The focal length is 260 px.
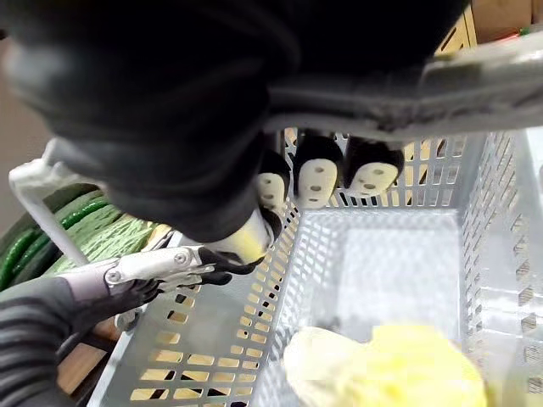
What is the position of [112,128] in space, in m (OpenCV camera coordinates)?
(-0.029, -0.016, 0.049)

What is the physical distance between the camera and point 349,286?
1.145 feet

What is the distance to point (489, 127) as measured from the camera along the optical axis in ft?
0.217

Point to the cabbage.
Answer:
(395, 369)

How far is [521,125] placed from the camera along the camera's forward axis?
0.063 m

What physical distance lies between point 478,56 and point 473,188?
0.288m

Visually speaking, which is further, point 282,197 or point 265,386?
point 265,386

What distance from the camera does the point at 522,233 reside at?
0.523 feet

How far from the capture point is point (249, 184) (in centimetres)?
7.4

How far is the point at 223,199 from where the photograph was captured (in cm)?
6.8

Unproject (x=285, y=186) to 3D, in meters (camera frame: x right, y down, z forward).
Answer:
(0.008, -0.010, 0.096)

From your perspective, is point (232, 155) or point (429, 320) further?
point (429, 320)

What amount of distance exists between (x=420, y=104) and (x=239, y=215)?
57mm

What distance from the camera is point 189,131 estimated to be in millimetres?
52

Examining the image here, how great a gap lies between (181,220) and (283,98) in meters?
0.042

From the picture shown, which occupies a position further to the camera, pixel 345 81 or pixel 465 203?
pixel 465 203

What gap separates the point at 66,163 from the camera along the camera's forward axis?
0.207ft

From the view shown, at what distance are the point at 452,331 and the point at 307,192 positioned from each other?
0.946 ft
